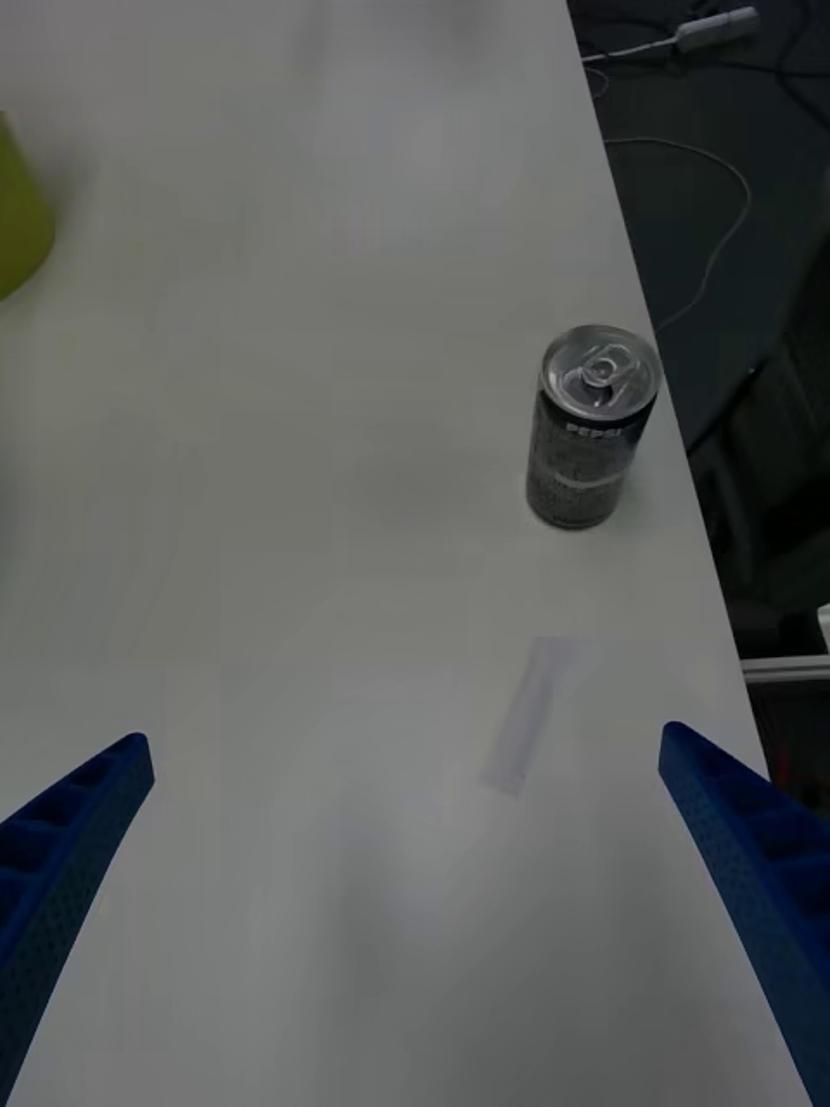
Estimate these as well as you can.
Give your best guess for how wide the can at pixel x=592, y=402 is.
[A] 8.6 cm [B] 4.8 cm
B
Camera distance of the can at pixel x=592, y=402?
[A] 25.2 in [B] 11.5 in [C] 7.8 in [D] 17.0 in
B
